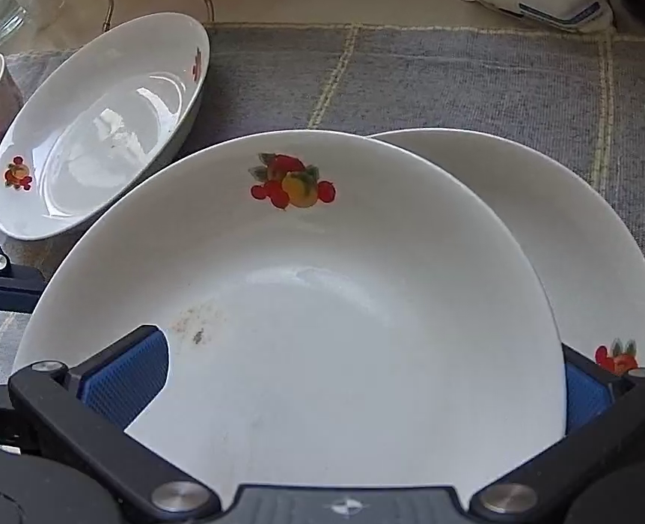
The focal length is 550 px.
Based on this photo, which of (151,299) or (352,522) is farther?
(151,299)

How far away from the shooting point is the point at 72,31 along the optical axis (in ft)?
1.532

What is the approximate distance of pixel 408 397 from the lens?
0.142m

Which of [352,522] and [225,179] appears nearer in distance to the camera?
[352,522]

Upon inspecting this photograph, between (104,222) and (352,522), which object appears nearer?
(352,522)

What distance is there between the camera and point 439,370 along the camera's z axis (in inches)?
5.48

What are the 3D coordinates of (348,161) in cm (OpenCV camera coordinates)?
(0.7, -2.8, 15.6)

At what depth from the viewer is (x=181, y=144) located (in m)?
0.291

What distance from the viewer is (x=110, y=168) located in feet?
1.055

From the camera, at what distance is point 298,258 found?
17.0 cm

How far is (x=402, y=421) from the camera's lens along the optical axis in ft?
0.458

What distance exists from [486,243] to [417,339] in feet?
0.108

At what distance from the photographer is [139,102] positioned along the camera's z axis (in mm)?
343

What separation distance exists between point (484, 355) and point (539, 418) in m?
0.026

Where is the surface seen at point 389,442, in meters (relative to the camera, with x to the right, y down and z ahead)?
(0.017, 0.047, 0.138)

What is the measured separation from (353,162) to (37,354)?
0.119 meters

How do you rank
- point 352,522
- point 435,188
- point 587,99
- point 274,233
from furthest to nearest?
point 587,99, point 274,233, point 435,188, point 352,522

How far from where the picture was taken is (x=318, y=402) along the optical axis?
151 millimetres

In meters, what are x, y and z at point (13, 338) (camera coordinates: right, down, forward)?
(-0.180, 0.048, 0.288)

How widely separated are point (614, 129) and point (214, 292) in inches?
7.00

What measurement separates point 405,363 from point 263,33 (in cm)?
26.7

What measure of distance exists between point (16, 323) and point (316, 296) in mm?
223

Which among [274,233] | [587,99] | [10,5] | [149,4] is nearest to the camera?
[274,233]
